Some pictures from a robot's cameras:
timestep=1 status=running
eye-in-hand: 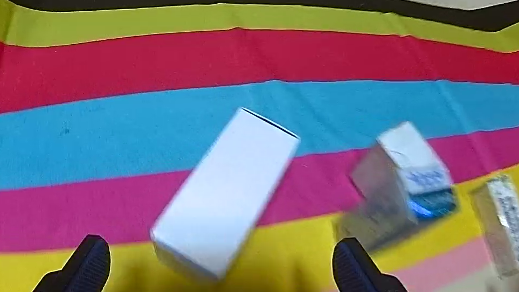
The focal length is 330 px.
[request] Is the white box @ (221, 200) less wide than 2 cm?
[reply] no
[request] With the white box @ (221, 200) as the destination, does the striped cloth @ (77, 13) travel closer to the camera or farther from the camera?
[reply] closer
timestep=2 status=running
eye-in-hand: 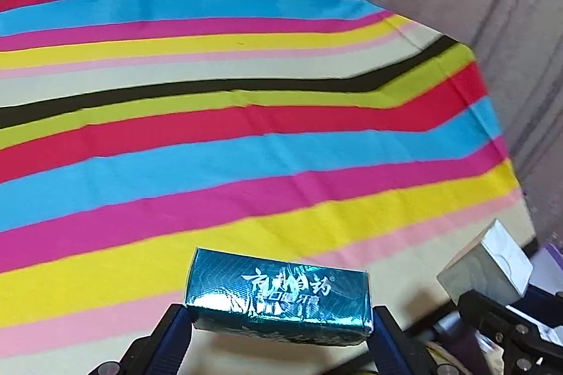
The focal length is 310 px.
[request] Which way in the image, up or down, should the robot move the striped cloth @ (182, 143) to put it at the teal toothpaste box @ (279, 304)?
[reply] down
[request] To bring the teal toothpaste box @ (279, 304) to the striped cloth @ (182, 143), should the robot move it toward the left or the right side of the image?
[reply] left
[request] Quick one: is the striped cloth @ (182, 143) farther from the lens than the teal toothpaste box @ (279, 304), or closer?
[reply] farther
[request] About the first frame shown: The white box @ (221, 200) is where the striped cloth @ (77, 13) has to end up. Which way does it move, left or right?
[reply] right
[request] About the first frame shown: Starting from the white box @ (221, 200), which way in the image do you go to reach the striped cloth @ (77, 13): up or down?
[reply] up
